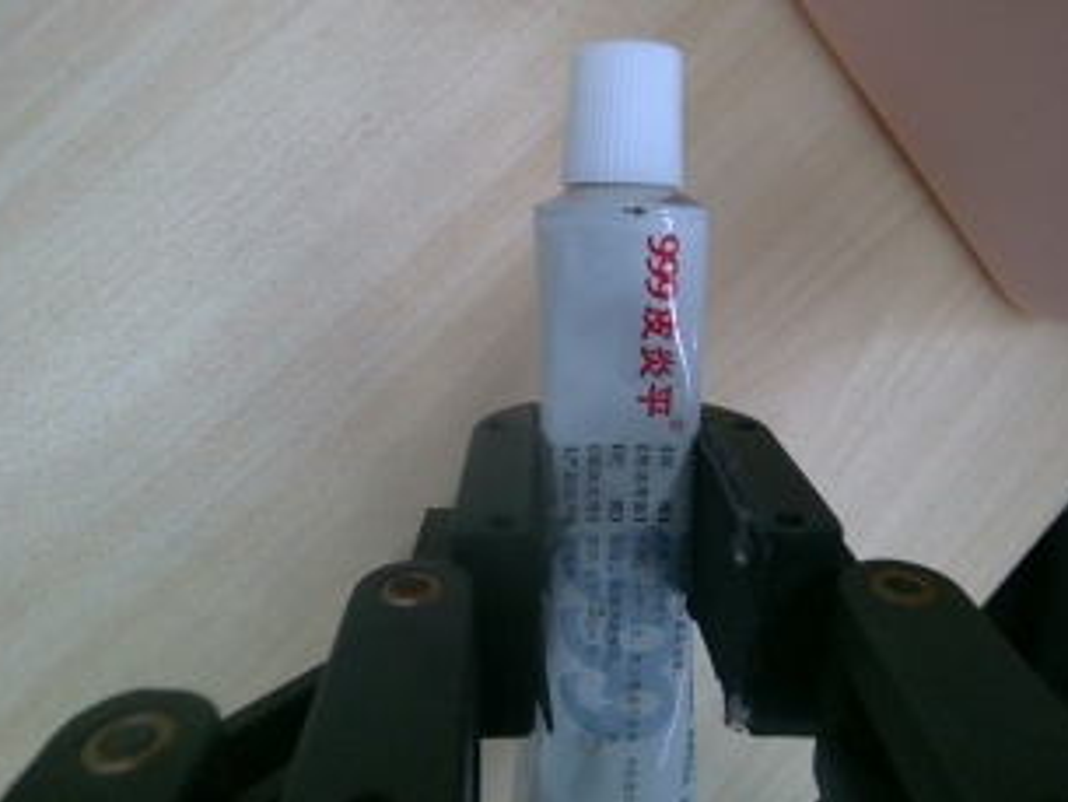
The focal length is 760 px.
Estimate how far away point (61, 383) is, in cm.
12.7
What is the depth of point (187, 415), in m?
0.133
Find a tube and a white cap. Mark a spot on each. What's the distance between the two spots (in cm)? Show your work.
Tube: pixel (625, 372), depth ~ 9.4 cm
White cap: pixel (625, 106), depth ~ 9.1 cm
Difference across the image ~ 3.2 cm
Depth difference = 9.4 - 9.1 = 0.3 cm
Total distance = sqrt(difference across the image**2 + depth difference**2) = sqrt(3.2**2 + 0.3**2) = 3.2 cm
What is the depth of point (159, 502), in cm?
13.3
